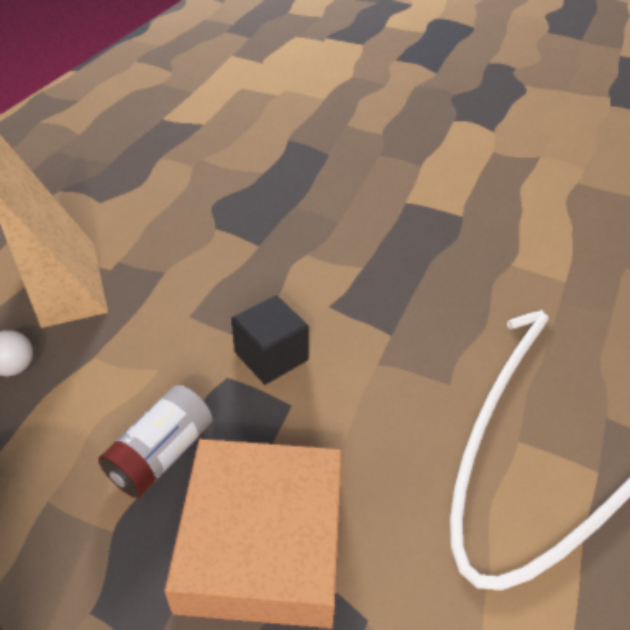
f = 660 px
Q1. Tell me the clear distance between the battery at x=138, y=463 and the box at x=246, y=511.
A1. 9 mm.

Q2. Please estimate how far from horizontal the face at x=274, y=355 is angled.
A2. 89°.

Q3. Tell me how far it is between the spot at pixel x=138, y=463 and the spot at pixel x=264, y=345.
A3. 84 mm.

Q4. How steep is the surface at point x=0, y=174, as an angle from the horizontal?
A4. 69°.

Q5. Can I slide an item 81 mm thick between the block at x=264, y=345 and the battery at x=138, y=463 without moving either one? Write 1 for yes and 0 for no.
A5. 0

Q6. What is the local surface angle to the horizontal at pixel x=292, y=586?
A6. 0°.

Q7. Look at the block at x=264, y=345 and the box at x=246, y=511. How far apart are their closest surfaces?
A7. 52 mm.

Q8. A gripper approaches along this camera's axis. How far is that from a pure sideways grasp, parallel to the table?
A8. 45°.

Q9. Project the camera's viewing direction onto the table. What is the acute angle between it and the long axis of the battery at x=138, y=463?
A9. 33°.

